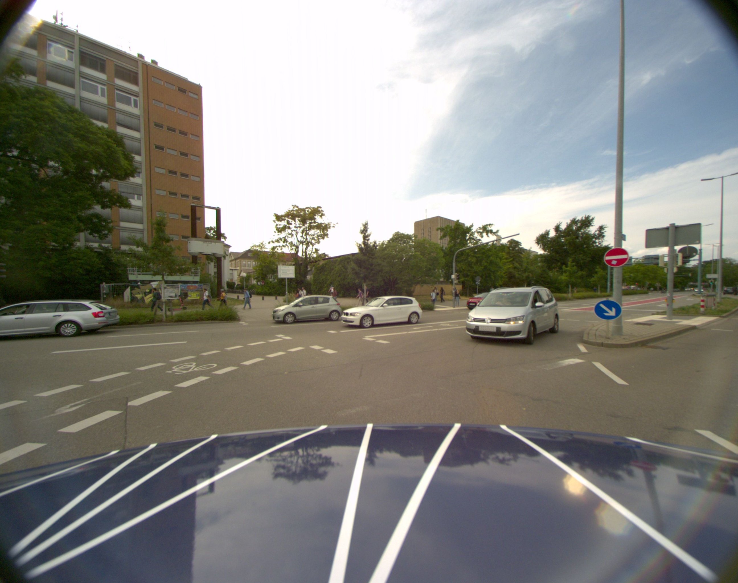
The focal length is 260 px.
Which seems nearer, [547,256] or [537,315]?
[537,315]

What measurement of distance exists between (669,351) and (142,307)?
29.4 metres

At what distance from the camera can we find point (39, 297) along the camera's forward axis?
87.7 feet

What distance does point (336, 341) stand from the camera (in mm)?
9173

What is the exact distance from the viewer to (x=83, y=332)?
1046 cm

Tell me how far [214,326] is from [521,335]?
1432 centimetres

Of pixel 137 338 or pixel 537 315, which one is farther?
pixel 137 338

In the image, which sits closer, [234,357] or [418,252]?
[234,357]

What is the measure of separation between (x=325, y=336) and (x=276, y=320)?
4630 mm

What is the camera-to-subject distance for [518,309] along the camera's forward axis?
7948mm

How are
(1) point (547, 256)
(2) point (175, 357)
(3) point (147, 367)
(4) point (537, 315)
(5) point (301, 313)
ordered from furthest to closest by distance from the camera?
(1) point (547, 256) > (5) point (301, 313) > (4) point (537, 315) > (2) point (175, 357) > (3) point (147, 367)

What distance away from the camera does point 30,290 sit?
26.4 m

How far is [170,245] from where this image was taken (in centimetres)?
1434

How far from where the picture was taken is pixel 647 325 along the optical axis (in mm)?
10397

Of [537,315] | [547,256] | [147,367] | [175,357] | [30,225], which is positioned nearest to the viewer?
[147,367]

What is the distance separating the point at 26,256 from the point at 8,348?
15534mm

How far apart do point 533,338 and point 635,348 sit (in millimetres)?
2496

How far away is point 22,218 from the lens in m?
19.0

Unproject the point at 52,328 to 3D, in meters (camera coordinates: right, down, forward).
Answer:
(-12.27, 1.33, 10.01)

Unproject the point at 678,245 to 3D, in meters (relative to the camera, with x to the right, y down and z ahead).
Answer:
(14.53, -2.32, 12.22)

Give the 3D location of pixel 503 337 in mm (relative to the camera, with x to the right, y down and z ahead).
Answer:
(3874, 1258, 7530)

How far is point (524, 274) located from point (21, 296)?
52.4 m

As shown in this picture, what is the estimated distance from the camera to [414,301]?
565 inches
